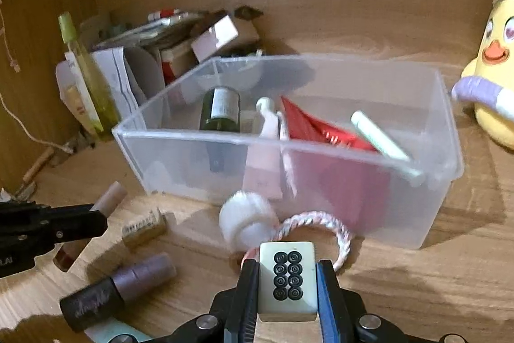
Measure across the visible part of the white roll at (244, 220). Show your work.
Real size ~ 3.7 cm
Edges: (221, 232), (272, 207)
Size in pixels = sqrt((272 - 221)**2 + (232 - 207)**2) = 57 px
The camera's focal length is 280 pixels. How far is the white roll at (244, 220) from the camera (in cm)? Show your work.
Depth = focal length * real size / size in pixels = 280 * 3.7 / 57 = 18.2 cm
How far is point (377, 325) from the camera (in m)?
0.08
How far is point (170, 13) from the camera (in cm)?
35.6
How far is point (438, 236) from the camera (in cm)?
18.2
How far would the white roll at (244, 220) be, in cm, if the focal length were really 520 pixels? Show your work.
Depth = focal length * real size / size in pixels = 520 * 3.7 / 57 = 33.8 cm
